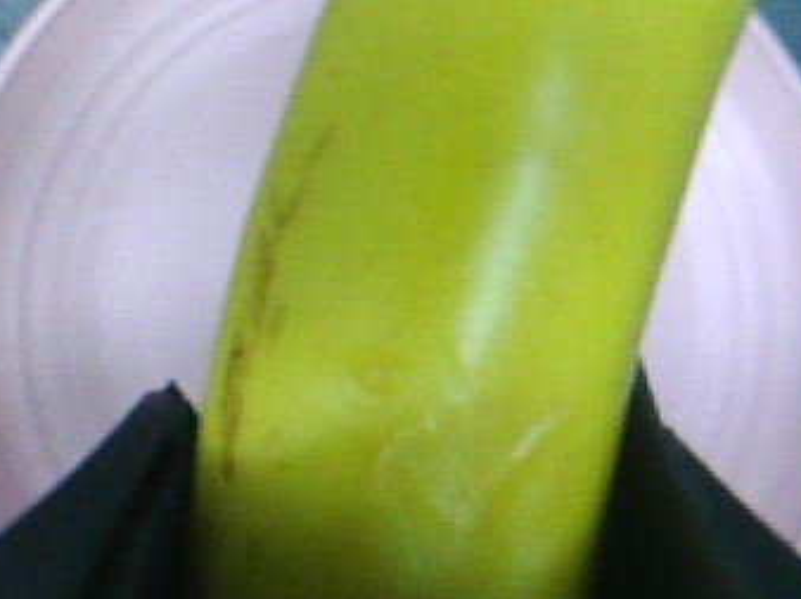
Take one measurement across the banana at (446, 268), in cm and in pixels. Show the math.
Physical size: about 3.6 cm
Endpoints: (250, 223), (643, 314)
Apparent size = sqrt((643 - 250)^2 + (314 - 223)^2) = 403 px
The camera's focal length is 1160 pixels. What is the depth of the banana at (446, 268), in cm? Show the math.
Depth = focal length * physical size / apparent size = 1160 * 3.6 / 403 = 10.4 cm
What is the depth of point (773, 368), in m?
0.261
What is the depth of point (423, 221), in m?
0.096
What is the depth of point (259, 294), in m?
0.102
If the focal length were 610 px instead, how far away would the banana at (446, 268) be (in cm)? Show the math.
Depth = focal length * physical size / apparent size = 610 * 3.6 / 403 = 5.4 cm
